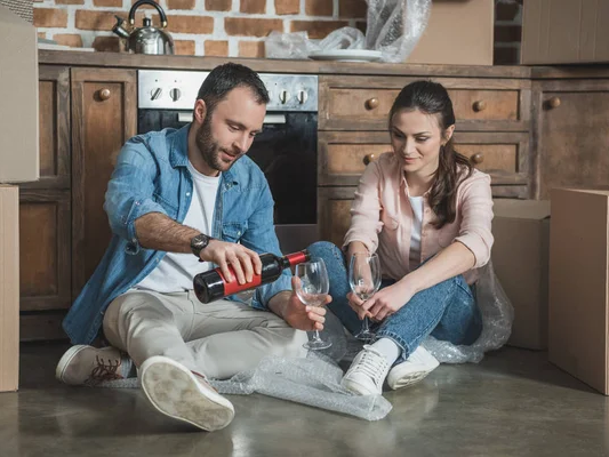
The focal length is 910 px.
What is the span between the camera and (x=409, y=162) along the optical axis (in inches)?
104

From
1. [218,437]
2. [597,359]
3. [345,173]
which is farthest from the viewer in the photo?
[345,173]

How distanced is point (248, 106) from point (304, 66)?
78 cm

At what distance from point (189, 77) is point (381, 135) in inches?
27.7

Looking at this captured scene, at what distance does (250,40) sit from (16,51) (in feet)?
4.89

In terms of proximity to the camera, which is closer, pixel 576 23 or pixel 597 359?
pixel 597 359

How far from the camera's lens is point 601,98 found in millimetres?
3363

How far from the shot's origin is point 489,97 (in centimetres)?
331

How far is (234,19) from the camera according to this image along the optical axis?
3619mm

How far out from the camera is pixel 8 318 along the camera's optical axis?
2.31 m

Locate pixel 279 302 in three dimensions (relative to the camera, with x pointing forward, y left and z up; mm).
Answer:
(2520, 69, -203)

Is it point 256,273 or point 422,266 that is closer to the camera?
point 256,273

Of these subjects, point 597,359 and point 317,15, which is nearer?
point 597,359

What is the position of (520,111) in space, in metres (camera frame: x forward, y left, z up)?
(3.34, -0.79, 0.43)

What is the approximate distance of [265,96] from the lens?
244cm

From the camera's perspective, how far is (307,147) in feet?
10.4

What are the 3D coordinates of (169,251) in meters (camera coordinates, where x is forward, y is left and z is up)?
(2.27, 0.33, -0.06)

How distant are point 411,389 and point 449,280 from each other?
33cm

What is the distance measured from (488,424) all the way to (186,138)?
3.59 feet

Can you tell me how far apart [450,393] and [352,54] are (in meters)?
1.34

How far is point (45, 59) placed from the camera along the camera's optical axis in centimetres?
290

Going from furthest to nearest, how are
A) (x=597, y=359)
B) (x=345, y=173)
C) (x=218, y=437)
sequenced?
1. (x=345, y=173)
2. (x=597, y=359)
3. (x=218, y=437)

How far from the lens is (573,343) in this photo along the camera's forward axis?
102 inches
